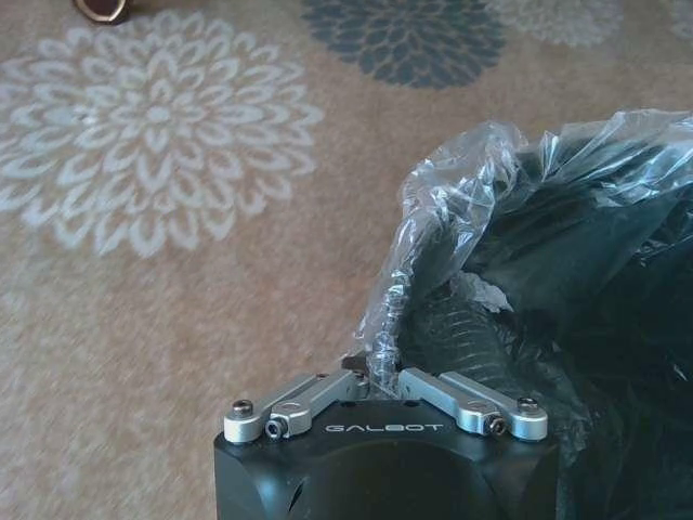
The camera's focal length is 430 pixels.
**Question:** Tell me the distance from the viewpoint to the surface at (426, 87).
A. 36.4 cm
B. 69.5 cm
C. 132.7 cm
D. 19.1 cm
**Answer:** B

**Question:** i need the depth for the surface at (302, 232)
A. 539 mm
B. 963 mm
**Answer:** A

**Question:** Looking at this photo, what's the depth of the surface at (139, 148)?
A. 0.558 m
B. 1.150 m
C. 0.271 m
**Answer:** A

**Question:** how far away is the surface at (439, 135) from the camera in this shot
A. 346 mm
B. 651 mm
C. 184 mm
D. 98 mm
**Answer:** B

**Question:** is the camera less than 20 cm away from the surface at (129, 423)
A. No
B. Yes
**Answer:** A

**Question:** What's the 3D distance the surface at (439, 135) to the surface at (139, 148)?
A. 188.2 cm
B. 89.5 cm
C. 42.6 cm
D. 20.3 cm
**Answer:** C

